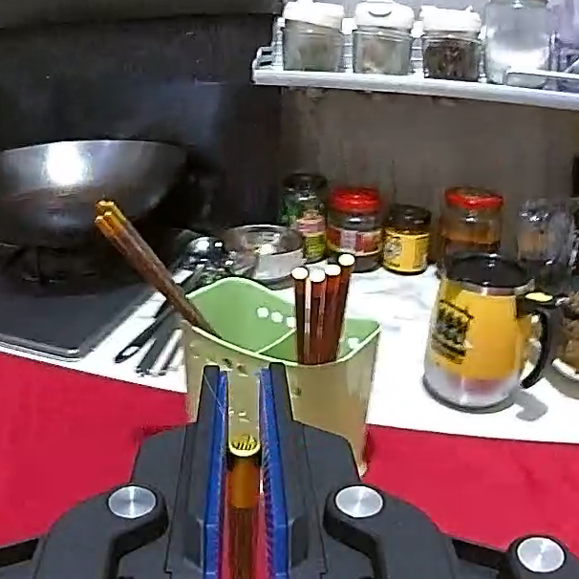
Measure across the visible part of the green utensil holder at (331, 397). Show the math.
Real size ≈ 13.9 cm
Edges: (184, 338), (369, 395)
Apparent size = √((369 - 184)² + (395 - 338)²) = 194 px
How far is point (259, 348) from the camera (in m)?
0.487
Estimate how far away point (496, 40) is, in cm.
68.0
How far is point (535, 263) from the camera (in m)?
0.760
